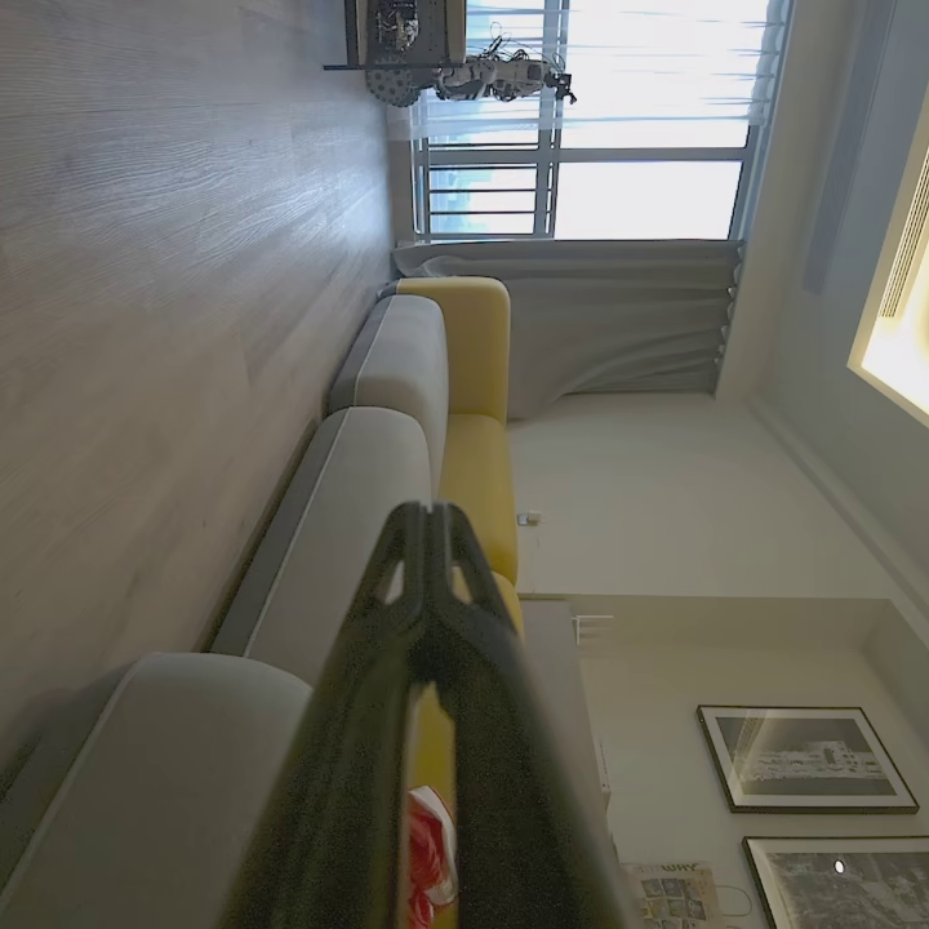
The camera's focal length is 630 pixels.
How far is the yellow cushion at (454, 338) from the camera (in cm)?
315.0
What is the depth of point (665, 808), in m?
2.052
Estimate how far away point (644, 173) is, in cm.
387.2
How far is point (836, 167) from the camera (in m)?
3.486
